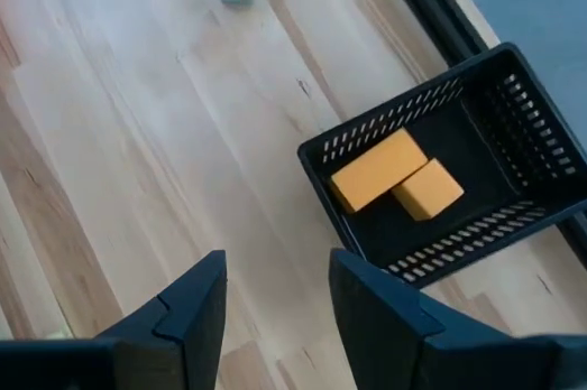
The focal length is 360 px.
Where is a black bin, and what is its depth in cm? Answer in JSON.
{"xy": [480, 118], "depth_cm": 27.6}
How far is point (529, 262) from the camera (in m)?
0.266
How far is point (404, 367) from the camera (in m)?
0.063
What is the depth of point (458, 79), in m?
0.243
